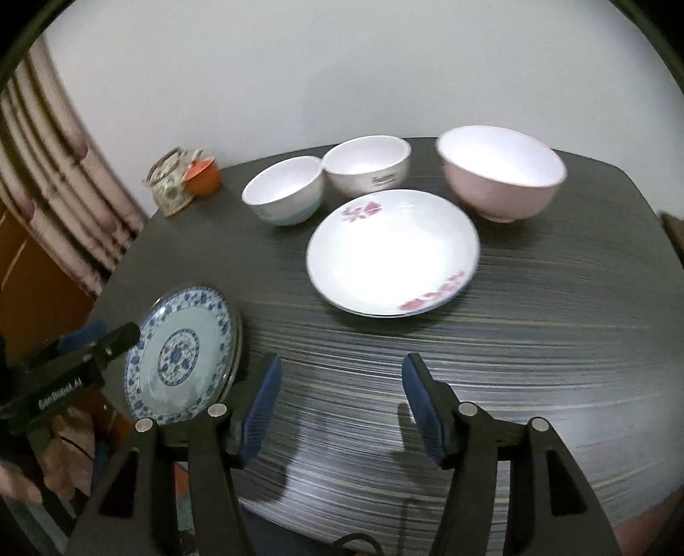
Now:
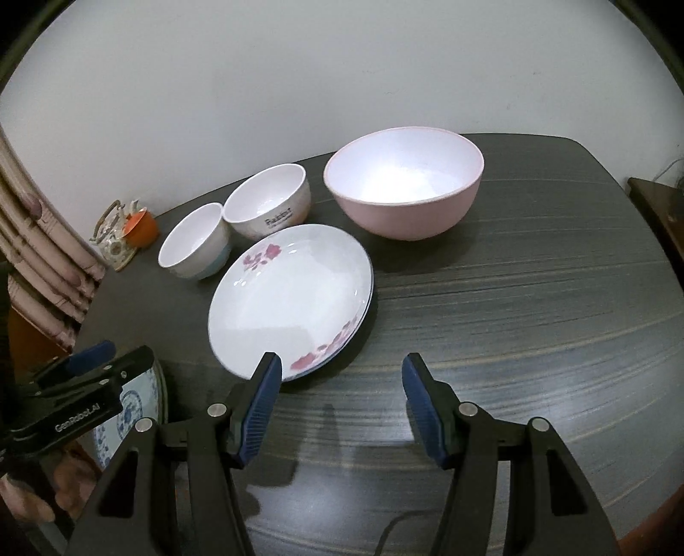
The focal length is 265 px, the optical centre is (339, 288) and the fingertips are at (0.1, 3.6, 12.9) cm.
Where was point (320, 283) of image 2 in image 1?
[421, 241]
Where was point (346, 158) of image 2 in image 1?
[458, 139]
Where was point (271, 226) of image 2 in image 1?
[376, 184]
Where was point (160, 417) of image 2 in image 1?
[232, 355]
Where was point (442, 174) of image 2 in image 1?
[532, 170]
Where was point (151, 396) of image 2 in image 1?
[216, 332]
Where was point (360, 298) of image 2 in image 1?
[464, 257]
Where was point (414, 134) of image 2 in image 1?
[507, 134]
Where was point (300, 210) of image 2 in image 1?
[400, 178]
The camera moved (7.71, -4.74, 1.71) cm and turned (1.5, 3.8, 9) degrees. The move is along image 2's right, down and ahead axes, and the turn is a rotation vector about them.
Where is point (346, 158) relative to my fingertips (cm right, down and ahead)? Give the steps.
Match in image 1: (458, 139)
Lens distortion: too large to triangulate
Depth ≈ 25.0 cm
Right of the camera ≈ 0.7 cm
Down from the camera ≈ -13.4 cm
Offset = (right, down, depth) - fingertips = (0.7, -13.4, 25.0) - (0.1, 3.6, 12.9) = (0.6, -17.0, 12.1) cm
Between the fingers? no
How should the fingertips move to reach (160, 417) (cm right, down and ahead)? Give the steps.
Match in image 1: (232, 355)
Lens distortion: too large to triangulate
Depth ≈ 19.5 cm
Right of the camera ≈ -17.8 cm
Down from the camera ≈ 12.8 cm
Offset = (right, down, depth) - fingertips = (-17.8, 12.8, 19.5) - (0.1, 3.6, 12.9) = (-17.9, 9.2, 6.6) cm
Between the fingers? no
